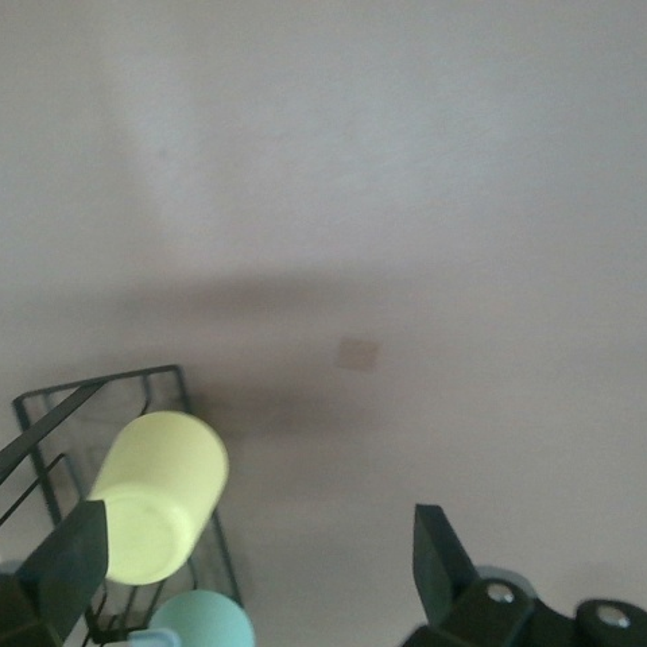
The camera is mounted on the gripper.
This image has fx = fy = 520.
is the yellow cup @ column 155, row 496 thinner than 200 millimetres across Yes.
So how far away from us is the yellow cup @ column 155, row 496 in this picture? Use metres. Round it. 0.26 metres.
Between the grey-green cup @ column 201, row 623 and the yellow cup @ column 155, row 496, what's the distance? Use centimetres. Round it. 13 centimetres.
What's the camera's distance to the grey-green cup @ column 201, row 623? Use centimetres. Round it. 33 centimetres.
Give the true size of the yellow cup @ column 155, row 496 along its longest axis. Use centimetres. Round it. 10 centimetres.
